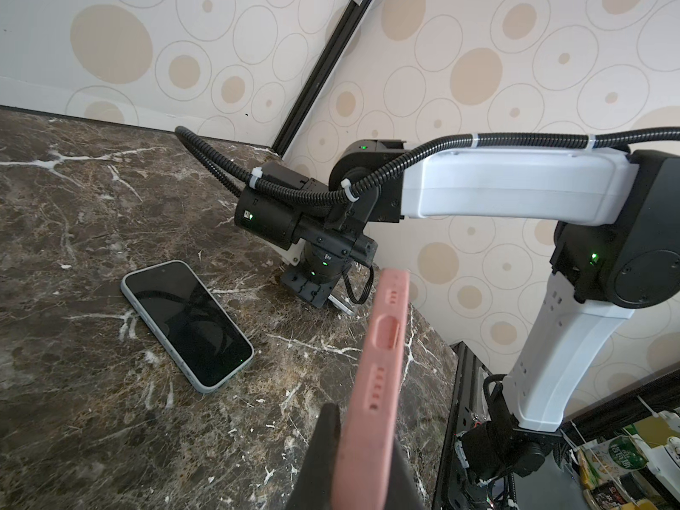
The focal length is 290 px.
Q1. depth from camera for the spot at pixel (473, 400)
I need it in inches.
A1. 22.9 inches

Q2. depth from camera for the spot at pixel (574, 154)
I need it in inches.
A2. 8.7 inches

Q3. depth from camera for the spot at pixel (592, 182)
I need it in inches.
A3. 8.8 inches

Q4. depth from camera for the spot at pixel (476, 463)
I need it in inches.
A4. 16.5 inches

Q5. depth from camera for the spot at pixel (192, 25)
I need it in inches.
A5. 19.4 inches

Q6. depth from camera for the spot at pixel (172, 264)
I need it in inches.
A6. 14.1 inches

